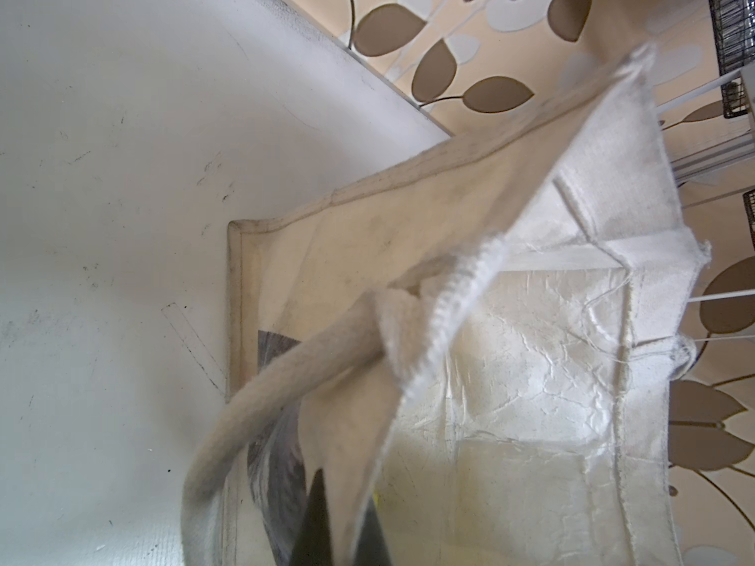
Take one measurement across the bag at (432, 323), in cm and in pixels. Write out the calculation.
True span: about 32.7 cm
Edges: (231, 323), (678, 323)
Span in pixels = 678 - 231 = 447 px
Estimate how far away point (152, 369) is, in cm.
25.8
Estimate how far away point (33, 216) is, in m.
0.232
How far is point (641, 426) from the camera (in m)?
0.246
